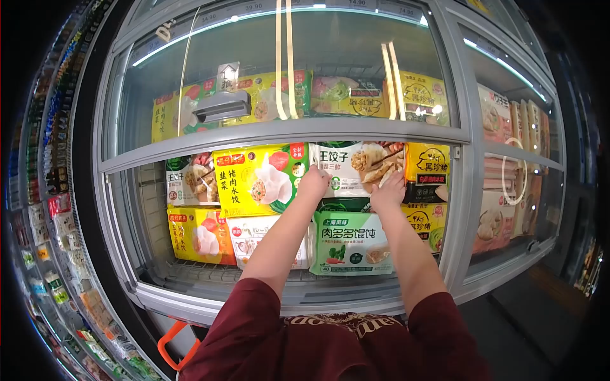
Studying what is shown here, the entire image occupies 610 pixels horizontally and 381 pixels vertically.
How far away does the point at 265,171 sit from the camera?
1.691 ft

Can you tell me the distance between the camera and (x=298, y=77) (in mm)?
503

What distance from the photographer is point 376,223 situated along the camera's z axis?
48.3cm

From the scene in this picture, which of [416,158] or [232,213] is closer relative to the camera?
[416,158]

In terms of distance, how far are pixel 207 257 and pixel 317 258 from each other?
400mm

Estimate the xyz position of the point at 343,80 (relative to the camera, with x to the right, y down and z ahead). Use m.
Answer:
(0.118, -0.392, 0.553)

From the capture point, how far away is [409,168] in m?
0.453

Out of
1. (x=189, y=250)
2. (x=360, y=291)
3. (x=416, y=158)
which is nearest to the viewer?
(x=416, y=158)

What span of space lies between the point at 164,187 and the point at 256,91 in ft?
1.632

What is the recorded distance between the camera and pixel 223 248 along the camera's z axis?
0.605 metres

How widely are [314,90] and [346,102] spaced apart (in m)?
0.111

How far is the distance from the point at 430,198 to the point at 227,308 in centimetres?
52.4

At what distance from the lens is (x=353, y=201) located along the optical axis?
1.751 ft

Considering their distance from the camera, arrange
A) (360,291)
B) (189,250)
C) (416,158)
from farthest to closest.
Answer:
(189,250) → (360,291) → (416,158)

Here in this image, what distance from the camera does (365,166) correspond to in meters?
0.479

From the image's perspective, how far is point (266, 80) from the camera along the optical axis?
50.6 cm

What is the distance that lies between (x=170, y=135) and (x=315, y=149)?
1.494ft

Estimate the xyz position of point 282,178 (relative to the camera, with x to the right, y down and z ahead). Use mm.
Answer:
(-67, -57, 520)

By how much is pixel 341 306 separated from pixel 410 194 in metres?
0.321

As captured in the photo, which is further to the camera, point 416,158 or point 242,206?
point 242,206

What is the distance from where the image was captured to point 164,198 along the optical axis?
621 millimetres

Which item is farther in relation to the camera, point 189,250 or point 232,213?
point 189,250

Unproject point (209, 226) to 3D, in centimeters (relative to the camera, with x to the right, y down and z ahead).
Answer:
(-33.1, 8.9, 59.6)
